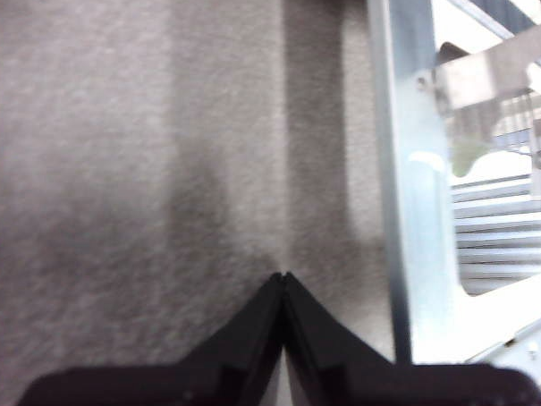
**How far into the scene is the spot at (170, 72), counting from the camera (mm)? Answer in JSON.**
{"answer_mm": 123}

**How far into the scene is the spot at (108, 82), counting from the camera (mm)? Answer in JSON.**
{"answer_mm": 112}

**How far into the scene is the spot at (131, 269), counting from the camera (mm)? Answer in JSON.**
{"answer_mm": 110}

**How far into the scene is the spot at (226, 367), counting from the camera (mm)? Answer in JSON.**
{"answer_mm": 61}

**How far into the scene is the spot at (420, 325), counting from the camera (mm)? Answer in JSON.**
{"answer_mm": 103}

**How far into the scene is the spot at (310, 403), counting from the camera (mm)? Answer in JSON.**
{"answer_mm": 81}

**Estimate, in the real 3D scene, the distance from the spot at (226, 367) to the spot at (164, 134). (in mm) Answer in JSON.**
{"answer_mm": 77}

